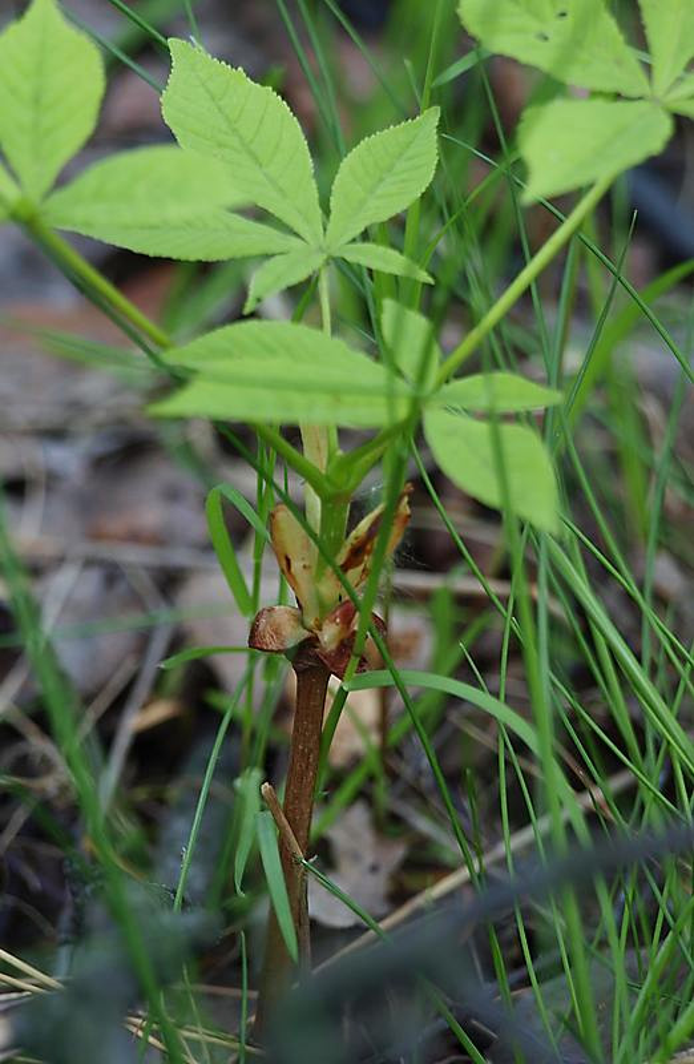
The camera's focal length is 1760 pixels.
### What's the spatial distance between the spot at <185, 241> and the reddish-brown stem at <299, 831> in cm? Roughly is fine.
13

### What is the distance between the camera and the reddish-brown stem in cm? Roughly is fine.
38

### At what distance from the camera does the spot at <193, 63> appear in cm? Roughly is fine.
35

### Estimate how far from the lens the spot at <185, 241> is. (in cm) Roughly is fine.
33

